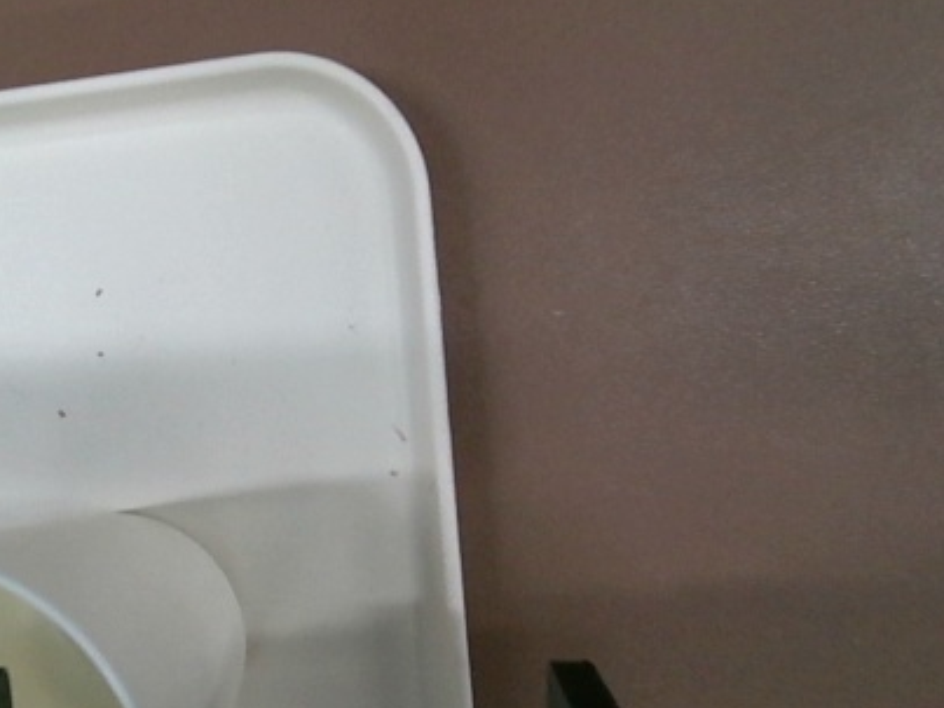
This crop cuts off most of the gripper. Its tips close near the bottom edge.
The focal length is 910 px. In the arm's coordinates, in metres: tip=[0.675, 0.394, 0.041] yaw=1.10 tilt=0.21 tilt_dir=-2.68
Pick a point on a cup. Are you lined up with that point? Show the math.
Cup: at (174, 631)
Going straight down, the gripper lands at: (321, 618)
Error right in the picture ≈ -0.015 m
Error up in the picture ≈ 0.012 m
Picture right, in the arm's axes = (cos(yaw), sin(yaw)) = (cos(1.10), sin(1.10)) = (0.454, 0.891)
Picture up, in the arm's axes = (-sin(yaw), cos(yaw)) = (-0.891, 0.454)
Move = error right · picture right + error up · picture up = -0.015 · (0.454, 0.891) + 0.012 · (-0.891, 0.454) = (-0.018, -0.008) m
Target = tip + move = (0.675, 0.394) + (-0.018, -0.008) = (0.657, 0.386) m
Length of the move = √((-0.018)² + (-0.008)²) = 0.01970 m
Lined up (within 0.02 m)? 0.01970 < 0.02, so yes
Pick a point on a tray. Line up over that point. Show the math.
Tray: at (55, 254)
Going straight down, the gripper lands at: (321, 618)
Error right in the picture ≈ -0.061 m
Error up in the picture ≈ 0.083 m
Picture right, in the arm's axes = (cos(yaw), sin(yaw)) = (cos(1.10), sin(1.10)) = (0.454, 0.891)
Picture up, in the arm's axes = (-sin(yaw), cos(yaw)) = (-0.891, 0.454)
Move = error right · picture right + error up · picture up = -0.061 · (0.454, 0.891) + 0.083 · (-0.891, 0.454) = (-0.102, -0.017) m
Target = tip + move = (0.675, 0.394) + (-0.102, -0.017) = (0.573, 0.377) m
Length of the move = √((-0.102)² + (-0.017)²) = 0.103 m
Lined up to begin with (within 0.02 m)? 0.103 ≥ 0.02, so no
